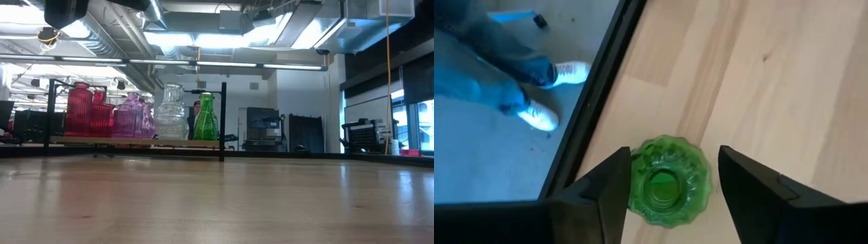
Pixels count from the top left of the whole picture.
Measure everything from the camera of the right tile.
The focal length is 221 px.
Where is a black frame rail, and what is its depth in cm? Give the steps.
Pixel: (593, 109)
Edge pixels: (579, 95), (604, 104)
Size in pixels = √((604 - 579)² + (104 - 95)²) = 27 px
Real size ≈ 2.5 cm
Depth = focal length × real size / size in pixels = 221 × 2.5 / 27 = 20.5 cm
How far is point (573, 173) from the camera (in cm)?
20.7
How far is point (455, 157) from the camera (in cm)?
92.4
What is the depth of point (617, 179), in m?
0.079
